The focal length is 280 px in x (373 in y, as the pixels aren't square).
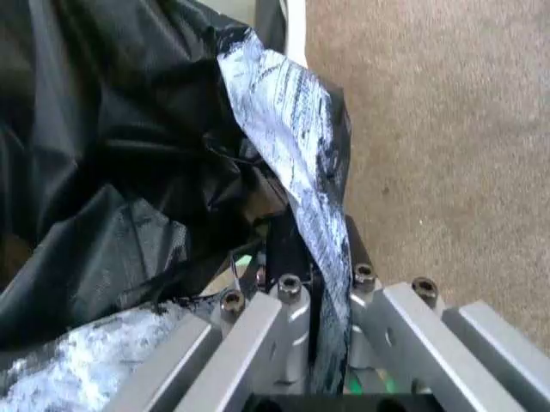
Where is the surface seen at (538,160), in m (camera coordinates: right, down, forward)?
(0.323, -0.045, 0.334)

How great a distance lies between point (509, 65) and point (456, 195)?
143 mm

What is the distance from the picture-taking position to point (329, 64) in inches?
17.73

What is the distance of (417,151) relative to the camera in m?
0.383

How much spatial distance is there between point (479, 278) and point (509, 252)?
0.040m

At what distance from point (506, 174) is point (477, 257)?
0.086 metres

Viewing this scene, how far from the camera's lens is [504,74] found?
0.358 metres

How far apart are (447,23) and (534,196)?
20.6cm

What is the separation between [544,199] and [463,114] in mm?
117

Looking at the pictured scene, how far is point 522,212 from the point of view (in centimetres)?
33.2

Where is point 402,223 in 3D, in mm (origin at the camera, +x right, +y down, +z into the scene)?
(178, 14, 379)

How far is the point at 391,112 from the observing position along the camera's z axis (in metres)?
0.403

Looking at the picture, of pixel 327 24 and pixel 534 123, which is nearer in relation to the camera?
pixel 534 123

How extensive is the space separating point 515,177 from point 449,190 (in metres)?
0.072

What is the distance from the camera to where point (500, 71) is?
36.0cm

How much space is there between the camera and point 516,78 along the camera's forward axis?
1.157 feet

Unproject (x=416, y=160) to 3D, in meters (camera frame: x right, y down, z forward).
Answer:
(0.199, -0.051, 0.382)

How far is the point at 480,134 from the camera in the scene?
14.12 inches

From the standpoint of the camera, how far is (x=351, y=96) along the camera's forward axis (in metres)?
0.429
